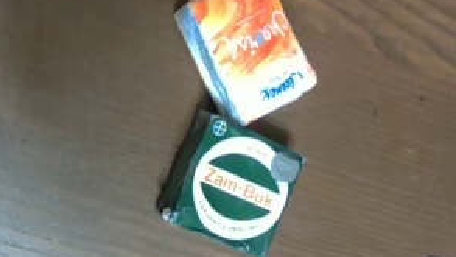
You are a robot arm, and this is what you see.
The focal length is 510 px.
Q: What's the depth of the green square packet at 232,176 in this frame?
A: 26.9 centimeters
Q: need width of the green square packet at 232,176
A: 6.5 centimeters
